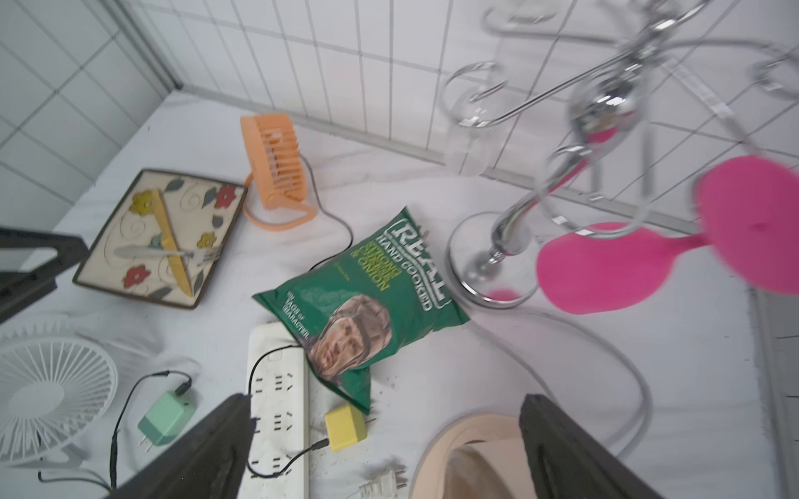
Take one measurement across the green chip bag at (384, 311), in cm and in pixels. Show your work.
Physical span ~ 18.9 cm
Edge pixels: (307, 356), (442, 278)
Span in the image = sqrt((442 - 307)**2 + (356 - 278)**2) = 156 px
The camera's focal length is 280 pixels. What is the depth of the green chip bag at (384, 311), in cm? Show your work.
Distance from the camera = focal length * physical span / span in the image = 280 * 18.9 / 156 = 33.9 cm
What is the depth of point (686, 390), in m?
0.374
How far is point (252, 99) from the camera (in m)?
0.594
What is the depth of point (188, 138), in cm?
55.7
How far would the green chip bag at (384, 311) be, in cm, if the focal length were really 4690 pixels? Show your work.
Distance from the camera = focal length * physical span / span in the image = 4690 * 18.9 / 156 = 568.2 cm
